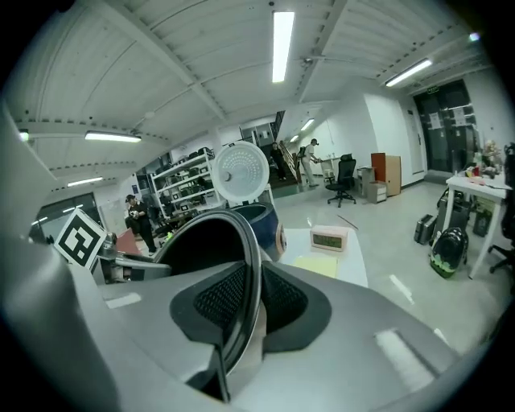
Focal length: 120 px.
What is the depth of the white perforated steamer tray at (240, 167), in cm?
52.6
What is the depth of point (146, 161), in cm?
333.6
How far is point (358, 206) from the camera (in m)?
2.054
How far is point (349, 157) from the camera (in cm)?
231.5
